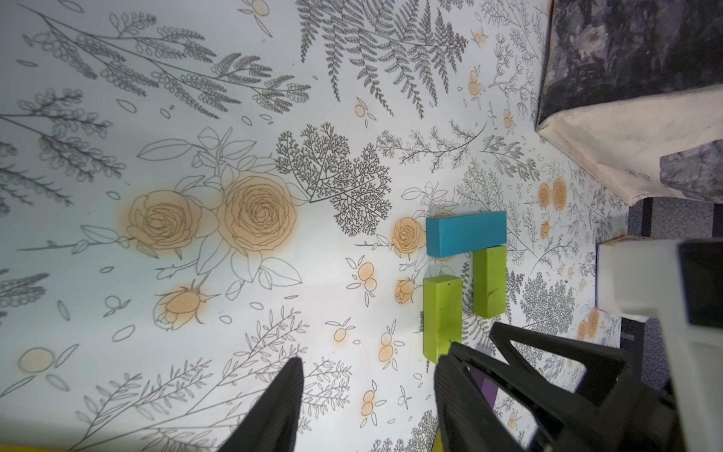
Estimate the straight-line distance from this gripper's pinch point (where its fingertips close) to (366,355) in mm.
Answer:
90

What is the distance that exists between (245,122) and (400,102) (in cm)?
10.9

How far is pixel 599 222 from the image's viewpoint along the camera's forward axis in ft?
1.301

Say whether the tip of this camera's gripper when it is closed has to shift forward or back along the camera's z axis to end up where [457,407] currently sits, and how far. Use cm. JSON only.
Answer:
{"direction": "back", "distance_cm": 2.5}

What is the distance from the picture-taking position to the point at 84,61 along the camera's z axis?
0.337 ft

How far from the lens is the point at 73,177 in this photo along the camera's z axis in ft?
0.335

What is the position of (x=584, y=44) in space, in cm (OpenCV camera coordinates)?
(23.5, -18.2, 27.2)

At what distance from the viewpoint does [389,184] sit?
184mm

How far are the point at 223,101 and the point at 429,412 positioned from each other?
10.03 inches

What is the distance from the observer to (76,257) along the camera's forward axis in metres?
0.103

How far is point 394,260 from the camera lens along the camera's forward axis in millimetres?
189

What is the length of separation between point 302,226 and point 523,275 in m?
0.257

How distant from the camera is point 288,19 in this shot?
5.66 inches

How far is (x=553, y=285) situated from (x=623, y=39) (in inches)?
10.16

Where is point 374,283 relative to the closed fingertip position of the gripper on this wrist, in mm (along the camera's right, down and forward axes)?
(7, -11, 85)

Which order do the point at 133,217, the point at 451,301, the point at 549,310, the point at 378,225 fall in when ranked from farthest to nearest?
the point at 549,310, the point at 451,301, the point at 378,225, the point at 133,217

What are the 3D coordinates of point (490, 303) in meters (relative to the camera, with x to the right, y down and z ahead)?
(0.112, 0.066, 0.228)

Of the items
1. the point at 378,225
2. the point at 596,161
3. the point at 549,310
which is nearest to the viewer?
the point at 378,225

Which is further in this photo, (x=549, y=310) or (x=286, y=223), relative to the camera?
(x=549, y=310)

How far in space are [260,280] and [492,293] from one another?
0.197 meters

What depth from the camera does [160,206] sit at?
0.117 metres

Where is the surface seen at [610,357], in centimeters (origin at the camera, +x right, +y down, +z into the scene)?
(15.9, 8.1, 16.4)

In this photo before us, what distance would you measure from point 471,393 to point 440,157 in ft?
0.560

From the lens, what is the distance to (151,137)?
0.375 feet

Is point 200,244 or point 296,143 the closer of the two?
point 200,244

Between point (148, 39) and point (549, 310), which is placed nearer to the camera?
point (148, 39)

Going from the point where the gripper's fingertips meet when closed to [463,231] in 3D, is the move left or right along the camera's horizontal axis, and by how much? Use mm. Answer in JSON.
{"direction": "right", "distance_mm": 79}
